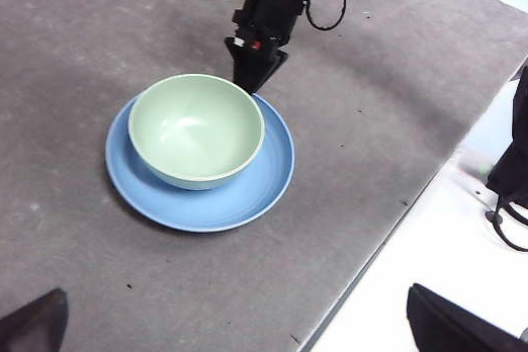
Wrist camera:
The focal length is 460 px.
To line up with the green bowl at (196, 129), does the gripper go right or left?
left
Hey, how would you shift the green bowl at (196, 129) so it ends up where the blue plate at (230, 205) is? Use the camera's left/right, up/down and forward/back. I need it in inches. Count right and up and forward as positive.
1.6, -3.5, -2.2
